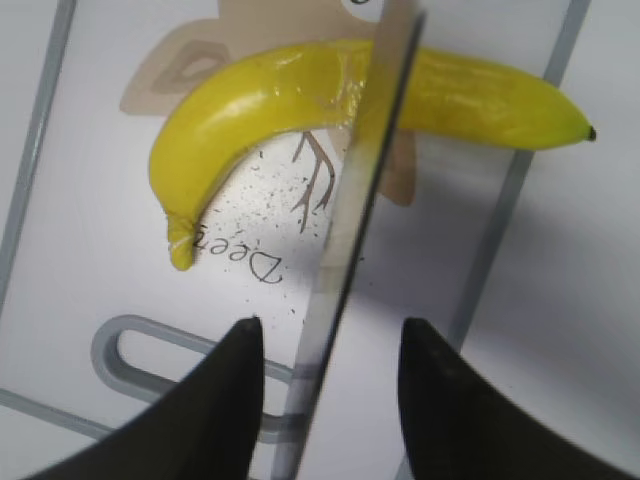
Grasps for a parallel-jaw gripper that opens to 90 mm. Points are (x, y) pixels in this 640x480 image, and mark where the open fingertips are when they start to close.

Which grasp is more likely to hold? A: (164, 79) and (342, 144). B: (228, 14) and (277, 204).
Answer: B

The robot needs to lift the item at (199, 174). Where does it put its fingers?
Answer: [[307, 21], [358, 174]]

